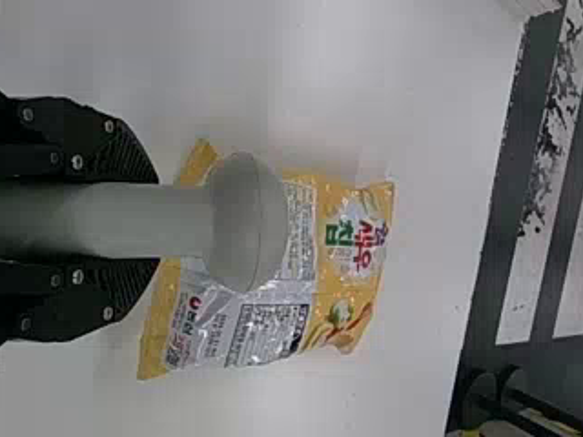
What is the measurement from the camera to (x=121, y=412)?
0.312 metres

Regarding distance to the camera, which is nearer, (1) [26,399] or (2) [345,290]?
(1) [26,399]

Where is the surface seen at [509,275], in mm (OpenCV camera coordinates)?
(1193, 315, 2194)

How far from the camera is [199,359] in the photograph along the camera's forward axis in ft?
0.929

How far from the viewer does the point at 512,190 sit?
82.28 inches

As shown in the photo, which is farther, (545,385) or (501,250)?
(545,385)

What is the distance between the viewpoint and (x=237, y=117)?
33.7 centimetres

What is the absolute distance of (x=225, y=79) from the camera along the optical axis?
325 mm

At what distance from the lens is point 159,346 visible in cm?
28.7

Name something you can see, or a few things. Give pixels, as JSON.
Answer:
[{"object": "scanner", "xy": [248, 219]}]

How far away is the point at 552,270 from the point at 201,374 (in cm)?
275.3

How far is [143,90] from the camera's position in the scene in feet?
0.942

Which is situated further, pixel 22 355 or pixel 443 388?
pixel 443 388

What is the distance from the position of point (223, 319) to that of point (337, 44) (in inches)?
11.14

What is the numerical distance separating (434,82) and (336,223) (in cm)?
25.9

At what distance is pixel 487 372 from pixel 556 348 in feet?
3.058

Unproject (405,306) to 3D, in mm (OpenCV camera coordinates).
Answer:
(144, 113, 507)

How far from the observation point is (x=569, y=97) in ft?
7.538
